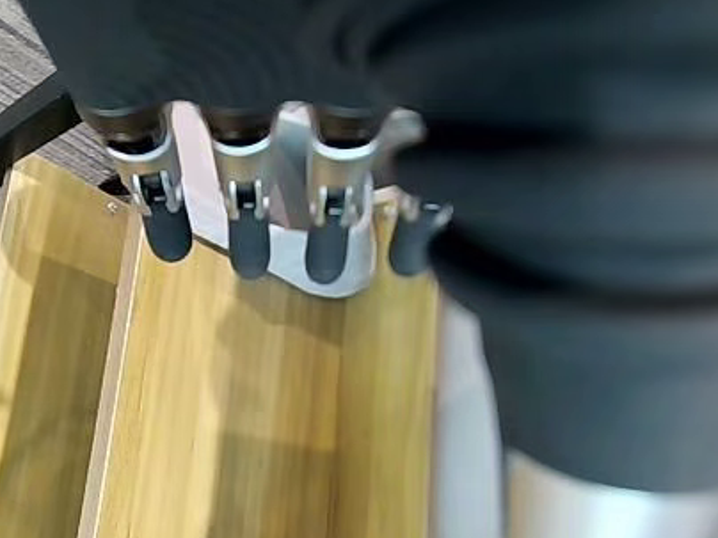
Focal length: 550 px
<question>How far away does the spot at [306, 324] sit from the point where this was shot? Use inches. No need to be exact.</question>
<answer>18 in.</answer>
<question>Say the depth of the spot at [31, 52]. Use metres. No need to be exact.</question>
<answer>0.74 m.</answer>
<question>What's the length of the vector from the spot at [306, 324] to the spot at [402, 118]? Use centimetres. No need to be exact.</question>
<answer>37 cm.</answer>
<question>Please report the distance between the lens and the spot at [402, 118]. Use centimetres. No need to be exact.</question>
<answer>9 cm.</answer>
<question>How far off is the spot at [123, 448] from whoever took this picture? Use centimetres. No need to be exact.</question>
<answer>29 cm.</answer>
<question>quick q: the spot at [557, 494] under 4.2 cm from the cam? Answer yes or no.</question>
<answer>No.</answer>
